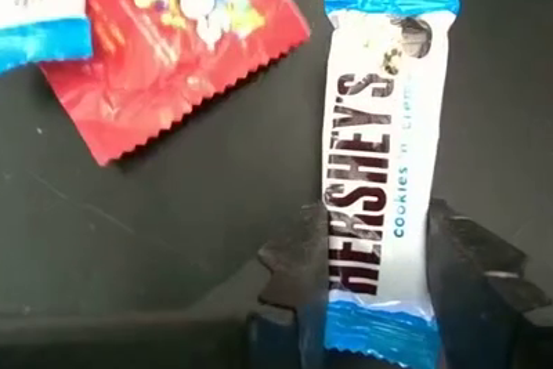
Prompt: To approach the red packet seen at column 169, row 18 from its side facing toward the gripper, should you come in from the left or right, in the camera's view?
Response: right

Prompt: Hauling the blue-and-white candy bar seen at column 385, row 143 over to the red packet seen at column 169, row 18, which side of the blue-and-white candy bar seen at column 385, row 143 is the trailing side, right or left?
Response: right

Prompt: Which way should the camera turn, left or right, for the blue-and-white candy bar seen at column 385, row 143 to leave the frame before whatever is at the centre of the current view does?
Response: left

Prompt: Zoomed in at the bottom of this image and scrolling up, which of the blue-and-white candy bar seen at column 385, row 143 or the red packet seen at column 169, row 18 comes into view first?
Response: the blue-and-white candy bar

